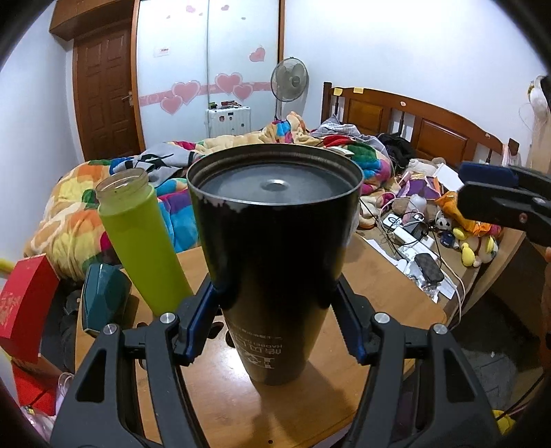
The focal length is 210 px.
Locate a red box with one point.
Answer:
(28, 307)

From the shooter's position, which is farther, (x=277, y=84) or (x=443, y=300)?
(x=277, y=84)

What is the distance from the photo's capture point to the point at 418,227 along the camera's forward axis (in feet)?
2.064

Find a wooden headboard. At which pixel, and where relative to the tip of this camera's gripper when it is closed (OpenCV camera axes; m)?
[417, 125], offset (0.834, -0.606, 0.807)

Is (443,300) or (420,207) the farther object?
(420,207)

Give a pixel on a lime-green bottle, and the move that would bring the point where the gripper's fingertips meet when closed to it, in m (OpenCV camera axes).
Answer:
(141, 241), offset (-0.120, -0.018, 0.032)

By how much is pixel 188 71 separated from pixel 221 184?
85.59 inches

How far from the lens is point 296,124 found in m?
0.940

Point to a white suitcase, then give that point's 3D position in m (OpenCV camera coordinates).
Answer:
(227, 121), at (-0.394, -0.841, 1.577)

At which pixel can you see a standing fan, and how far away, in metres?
(289, 83), 1.526 metres

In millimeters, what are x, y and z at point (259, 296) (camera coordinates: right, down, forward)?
(-5, 25, 69)

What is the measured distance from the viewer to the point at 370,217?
2.340ft

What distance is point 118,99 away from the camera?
1611 mm

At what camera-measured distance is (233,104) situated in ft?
5.314

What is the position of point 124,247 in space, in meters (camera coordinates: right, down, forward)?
(-0.137, 0.022, 0.156)

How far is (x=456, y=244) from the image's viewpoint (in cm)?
60.5

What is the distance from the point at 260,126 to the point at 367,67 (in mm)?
1354

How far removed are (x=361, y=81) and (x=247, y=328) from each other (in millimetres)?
1646

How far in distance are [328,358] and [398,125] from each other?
1375 millimetres

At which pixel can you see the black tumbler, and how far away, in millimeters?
(276,248), 57 millimeters

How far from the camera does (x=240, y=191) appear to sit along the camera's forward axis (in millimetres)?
73

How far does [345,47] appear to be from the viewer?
113.5 cm

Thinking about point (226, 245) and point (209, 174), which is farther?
point (209, 174)
